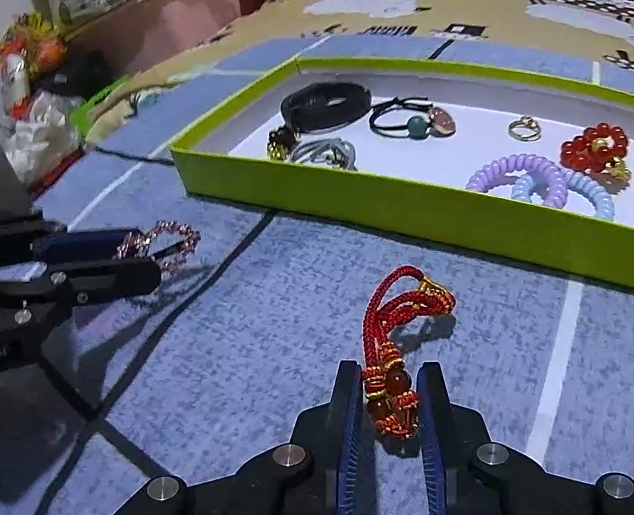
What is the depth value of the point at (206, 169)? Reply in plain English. Looking through the camera, the point at (206, 169) is about 22.5 centimeters away.
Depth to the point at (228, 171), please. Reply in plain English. From the lens, the point at (228, 171) is about 21.7 centimeters away.
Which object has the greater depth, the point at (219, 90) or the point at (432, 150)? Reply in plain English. Between the point at (219, 90) and the point at (432, 150), the more distant from the lens is the point at (219, 90).
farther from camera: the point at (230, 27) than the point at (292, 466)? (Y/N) Y
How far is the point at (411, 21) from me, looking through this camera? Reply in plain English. From the lens, the point at (411, 21) is about 70.6 centimeters away.
